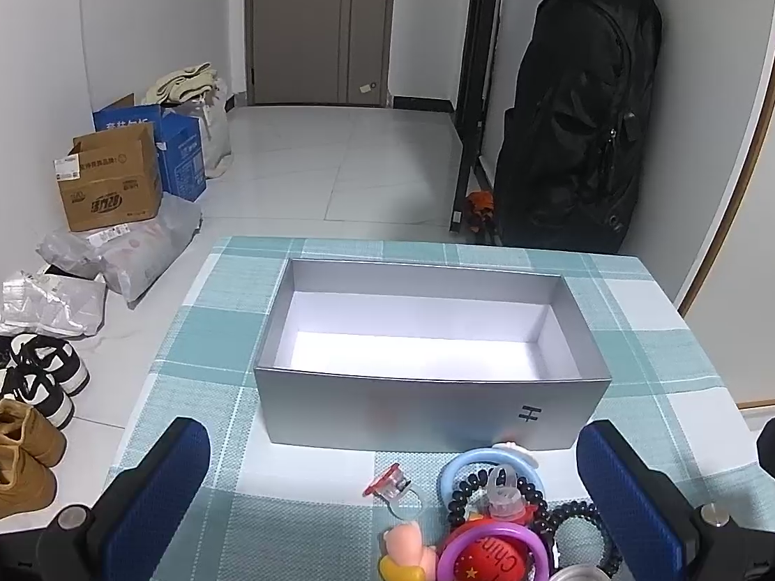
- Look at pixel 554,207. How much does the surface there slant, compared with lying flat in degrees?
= 86
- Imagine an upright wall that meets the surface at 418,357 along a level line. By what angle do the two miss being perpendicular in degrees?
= 3
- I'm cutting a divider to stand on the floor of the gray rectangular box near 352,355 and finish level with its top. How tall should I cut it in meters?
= 0.059
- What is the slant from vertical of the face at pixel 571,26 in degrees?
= 12
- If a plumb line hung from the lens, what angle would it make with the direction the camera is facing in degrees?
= 53
